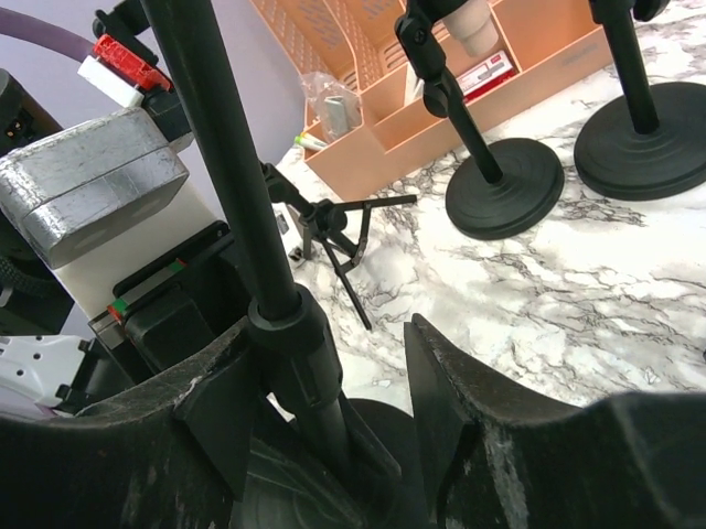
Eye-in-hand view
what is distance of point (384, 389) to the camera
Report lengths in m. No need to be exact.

0.39

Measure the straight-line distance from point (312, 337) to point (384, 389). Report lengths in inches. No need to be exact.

11

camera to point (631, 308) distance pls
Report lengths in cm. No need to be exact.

30

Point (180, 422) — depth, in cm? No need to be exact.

7

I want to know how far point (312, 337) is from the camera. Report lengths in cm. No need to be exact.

12

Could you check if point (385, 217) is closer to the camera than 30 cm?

No

